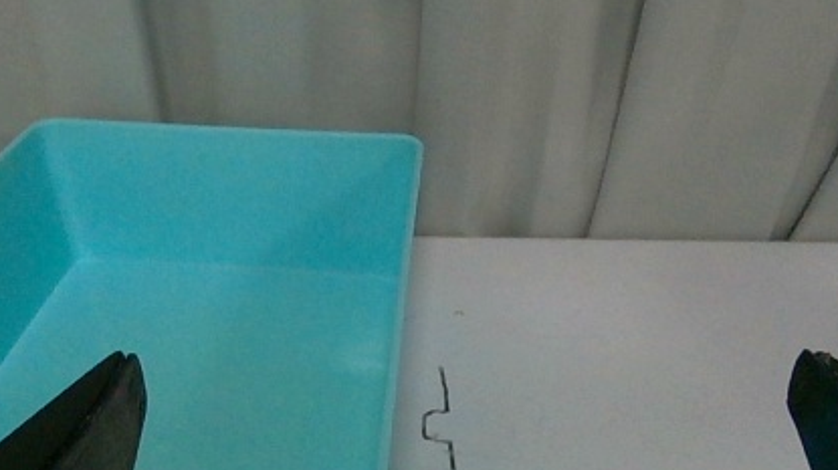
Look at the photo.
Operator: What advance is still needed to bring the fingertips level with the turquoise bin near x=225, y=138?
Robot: 36.7 cm.
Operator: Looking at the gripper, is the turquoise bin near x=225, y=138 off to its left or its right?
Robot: Left.
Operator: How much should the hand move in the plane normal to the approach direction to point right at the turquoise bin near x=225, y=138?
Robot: Left by 10.5 cm / down by 15.1 cm.
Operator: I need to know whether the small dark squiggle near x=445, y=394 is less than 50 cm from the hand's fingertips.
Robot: Yes.
